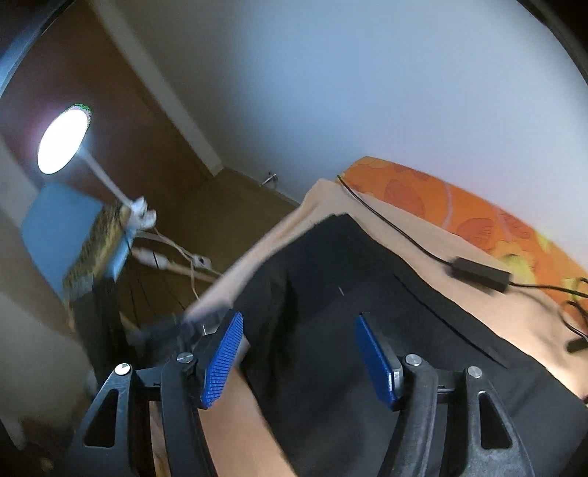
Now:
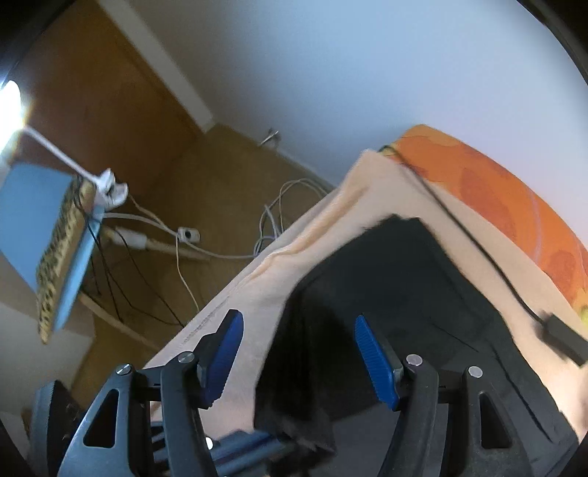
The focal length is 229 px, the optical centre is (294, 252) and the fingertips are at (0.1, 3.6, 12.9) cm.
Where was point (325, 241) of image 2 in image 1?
[290, 236]
